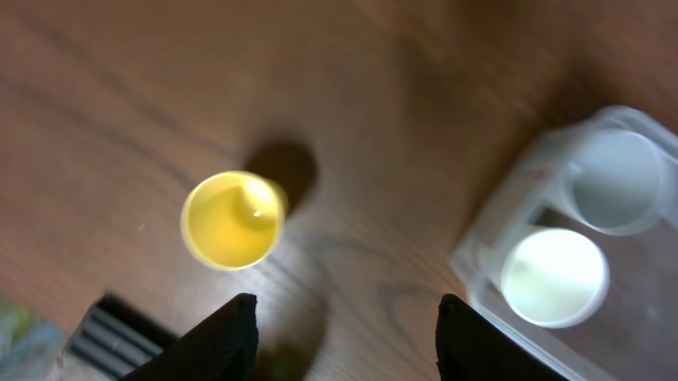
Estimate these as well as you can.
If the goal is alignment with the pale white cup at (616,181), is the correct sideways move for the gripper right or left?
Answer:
right
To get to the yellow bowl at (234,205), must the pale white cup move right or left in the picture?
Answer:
left
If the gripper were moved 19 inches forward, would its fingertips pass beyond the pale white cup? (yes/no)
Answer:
yes
